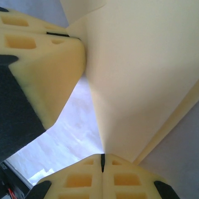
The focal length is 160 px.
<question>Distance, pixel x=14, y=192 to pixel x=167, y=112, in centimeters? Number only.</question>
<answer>35.7</answer>
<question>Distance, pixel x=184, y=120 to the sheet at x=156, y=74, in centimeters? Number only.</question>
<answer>2.1</answer>
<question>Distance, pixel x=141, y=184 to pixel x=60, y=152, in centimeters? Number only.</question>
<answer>9.8</answer>
